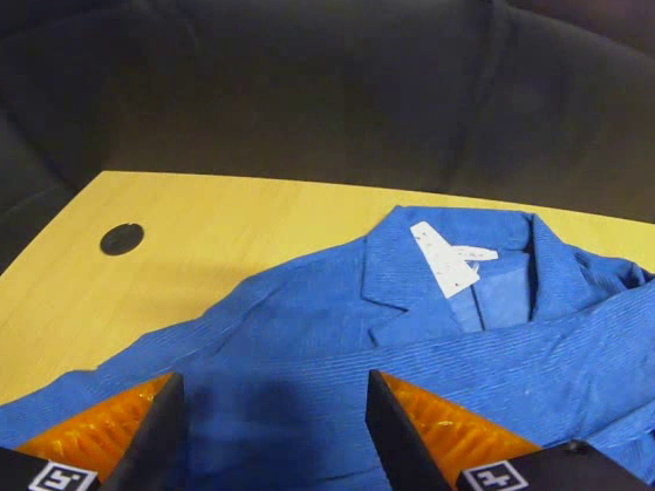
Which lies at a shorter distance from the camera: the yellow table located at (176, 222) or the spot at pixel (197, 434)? When the yellow table located at (176, 222) and the spot at pixel (197, 434) are compared by distance to the camera, the closer is the spot at pixel (197, 434).
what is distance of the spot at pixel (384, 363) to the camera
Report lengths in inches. Along the camera's viewing axis, the spot at pixel (384, 363) is 9.9 inches out.
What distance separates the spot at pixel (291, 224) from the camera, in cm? Looking through the camera, the spot at pixel (291, 224) is about 37.7 centimetres away.
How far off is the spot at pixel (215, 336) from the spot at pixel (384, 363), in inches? Between the spot at pixel (384, 363) and the spot at pixel (215, 336), the distance is 5.0 inches.
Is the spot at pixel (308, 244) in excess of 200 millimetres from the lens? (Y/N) Y.
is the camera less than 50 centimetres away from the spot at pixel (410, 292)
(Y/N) Y.
